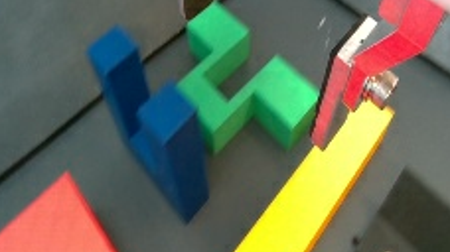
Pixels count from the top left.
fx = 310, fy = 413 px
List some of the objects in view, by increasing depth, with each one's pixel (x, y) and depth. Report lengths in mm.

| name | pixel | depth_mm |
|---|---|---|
| blue U-shaped block | [160, 128] | 203 |
| green block | [279, 97] | 305 |

